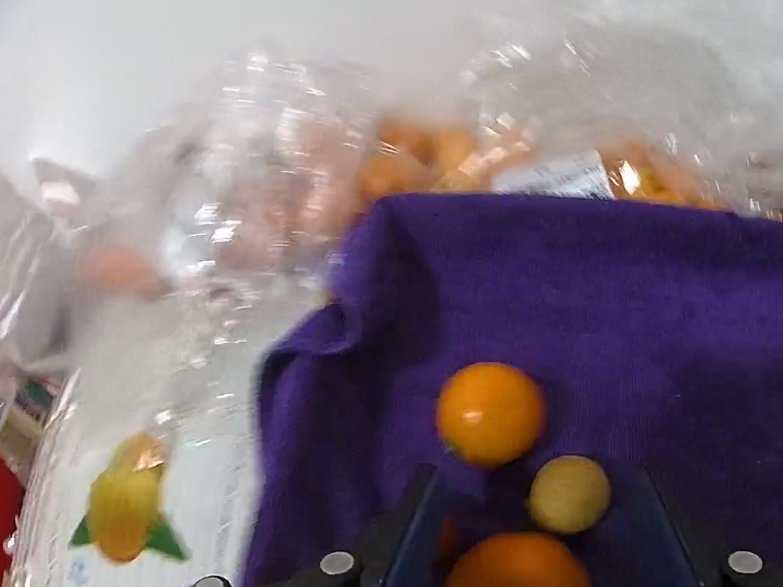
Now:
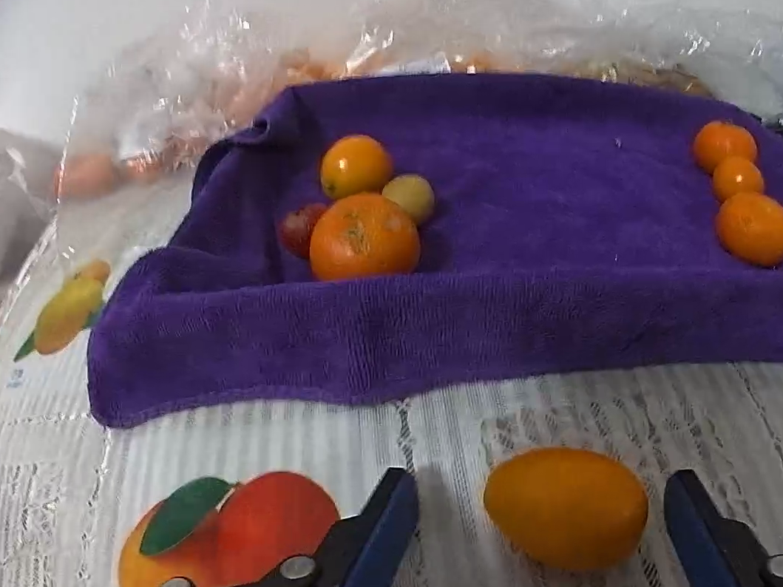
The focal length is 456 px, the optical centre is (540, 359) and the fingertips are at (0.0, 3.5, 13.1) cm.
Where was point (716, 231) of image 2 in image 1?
out of view
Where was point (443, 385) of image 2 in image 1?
out of view
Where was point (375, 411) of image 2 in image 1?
out of view
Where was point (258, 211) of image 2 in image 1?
[350, 464]
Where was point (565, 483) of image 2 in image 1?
out of view
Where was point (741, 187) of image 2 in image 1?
out of view
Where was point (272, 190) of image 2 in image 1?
[367, 415]
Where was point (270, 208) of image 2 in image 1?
[366, 451]
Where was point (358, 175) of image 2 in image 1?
[496, 440]
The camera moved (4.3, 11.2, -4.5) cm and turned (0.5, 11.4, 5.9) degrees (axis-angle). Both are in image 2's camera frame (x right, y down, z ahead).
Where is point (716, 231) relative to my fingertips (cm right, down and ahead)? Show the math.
Same point in image 1: out of view, so can't triangulate
Estimated depth ≈ 20.9 cm
Right of the camera ≈ 8.8 cm
Down from the camera ≈ -6.4 cm
From the fingertips = (right, down, depth) − fingertips = (8.8, -6.4, 20.9) − (0.0, 3.5, 13.1) = (8.8, -9.9, 7.8) cm
Between the fingers? no
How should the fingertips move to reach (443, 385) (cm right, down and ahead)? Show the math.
Same point in image 1: out of view, so can't triangulate
Estimated depth ≈ 14.2 cm
Right of the camera = (x − centre x) × depth ÷ focal length = (443 − 540) × 14.2 ÷ 456 = -3.0 cm
Down from the camera = (y − centre y) × depth ÷ focal length = (385 − 359) × 14.2 ÷ 456 = 0.8 cm
From the fingertips = (right, down, depth) − fingertips = (-3.0, 0.8, 14.2) − (0.0, 3.5, 13.1) = (-3.0, -2.7, 1.1) cm
Between the fingers? no
